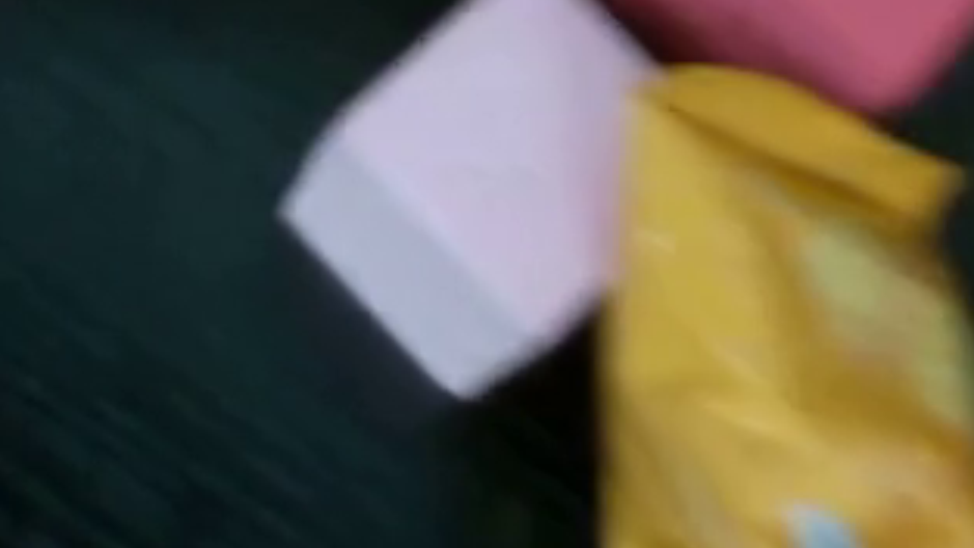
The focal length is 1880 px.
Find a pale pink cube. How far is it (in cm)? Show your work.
Location: (474, 175)
Edges: (364, 304), (639, 51)
Size in the image = √((639 - 364)² + (304 - 51)²) = 374 px
Physical size ≈ 4.8 cm
Distance from the camera = focal length · physical size / size in the image = 1880 · 4.8 / 374 = 24.1 cm
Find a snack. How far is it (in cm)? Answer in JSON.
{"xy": [804, 437], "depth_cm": 21.9}
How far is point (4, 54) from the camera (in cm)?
25.8
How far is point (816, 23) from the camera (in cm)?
24.6
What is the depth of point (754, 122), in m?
0.229
